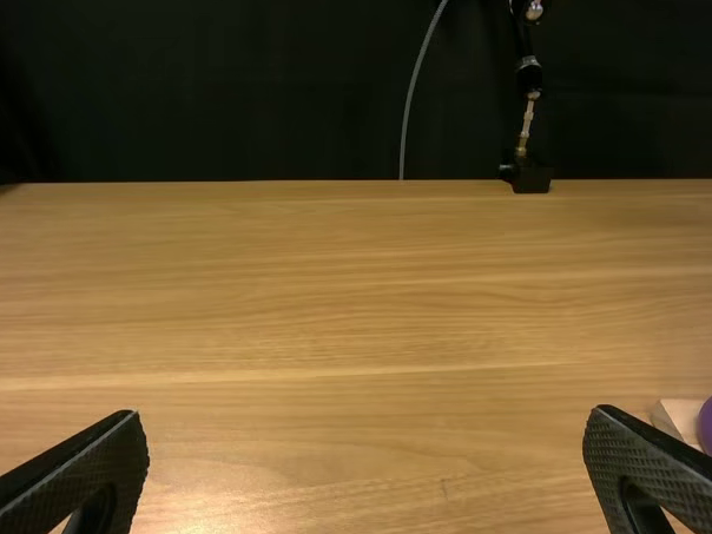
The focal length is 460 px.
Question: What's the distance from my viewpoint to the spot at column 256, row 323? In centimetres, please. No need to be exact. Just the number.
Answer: 35

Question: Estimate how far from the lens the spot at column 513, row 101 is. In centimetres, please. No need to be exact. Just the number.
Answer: 66

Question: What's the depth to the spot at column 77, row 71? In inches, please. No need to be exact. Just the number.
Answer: 24

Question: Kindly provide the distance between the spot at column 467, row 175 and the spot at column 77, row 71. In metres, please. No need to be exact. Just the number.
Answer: 0.56

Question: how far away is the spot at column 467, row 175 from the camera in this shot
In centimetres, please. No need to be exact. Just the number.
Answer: 71

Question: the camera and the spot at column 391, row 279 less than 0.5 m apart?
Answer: Yep

